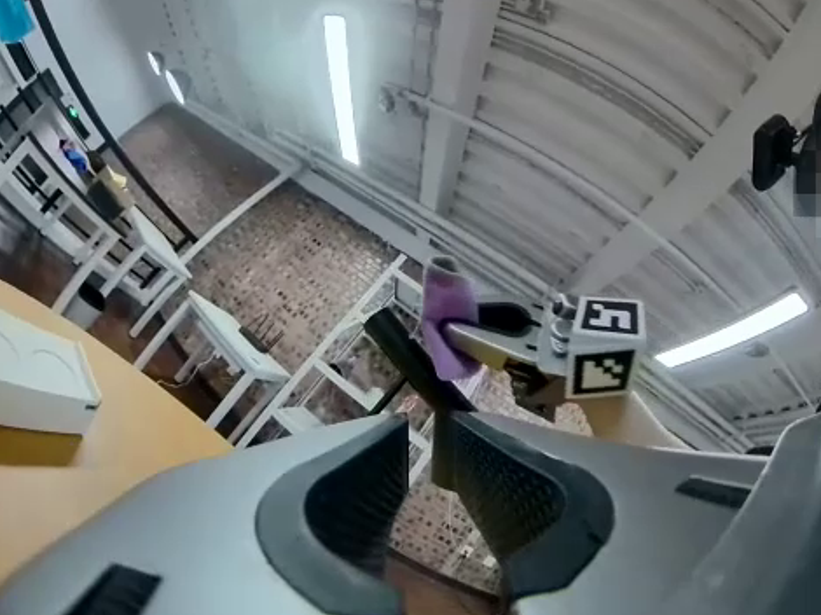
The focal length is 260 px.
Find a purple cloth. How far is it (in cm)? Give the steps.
Location: (446, 292)
Opposite edges: (421, 319), (477, 317)
Apparent size = sqrt((477 - 421)^2 + (319 - 317)^2) = 56 px
Physical size ≈ 5.9 cm
Depth = focal length * physical size / apparent size = 260 * 5.9 / 56 = 27.4 cm
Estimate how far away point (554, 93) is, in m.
1.430
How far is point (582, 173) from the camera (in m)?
1.723
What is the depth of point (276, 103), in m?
2.806
